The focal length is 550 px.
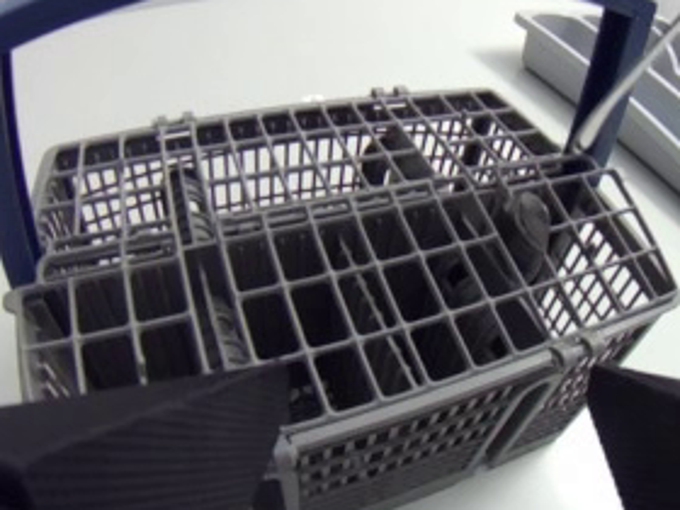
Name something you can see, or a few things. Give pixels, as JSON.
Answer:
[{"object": "grey wire cutlery basket", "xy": [343, 244]}]

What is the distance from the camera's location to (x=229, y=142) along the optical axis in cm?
21.7

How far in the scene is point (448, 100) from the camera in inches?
9.96

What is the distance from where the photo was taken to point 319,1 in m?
0.623

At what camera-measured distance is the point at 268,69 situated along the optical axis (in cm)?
49.5

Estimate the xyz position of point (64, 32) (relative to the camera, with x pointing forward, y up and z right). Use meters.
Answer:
(0.536, 0.243, -0.324)

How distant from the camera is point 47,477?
46mm

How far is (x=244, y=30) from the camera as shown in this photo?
55.0cm

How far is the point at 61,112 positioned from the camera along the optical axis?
427 millimetres

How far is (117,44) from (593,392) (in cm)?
56.1

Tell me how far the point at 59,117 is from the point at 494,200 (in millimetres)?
389

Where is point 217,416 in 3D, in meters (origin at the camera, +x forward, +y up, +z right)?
(0.082, -0.025, -0.020)

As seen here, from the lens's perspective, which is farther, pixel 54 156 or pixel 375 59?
pixel 375 59

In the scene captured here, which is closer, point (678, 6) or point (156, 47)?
point (156, 47)

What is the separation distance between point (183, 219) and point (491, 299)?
0.105 metres

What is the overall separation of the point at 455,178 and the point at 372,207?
36mm

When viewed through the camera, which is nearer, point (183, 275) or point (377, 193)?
point (183, 275)

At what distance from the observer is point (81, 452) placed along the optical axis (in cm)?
5.2
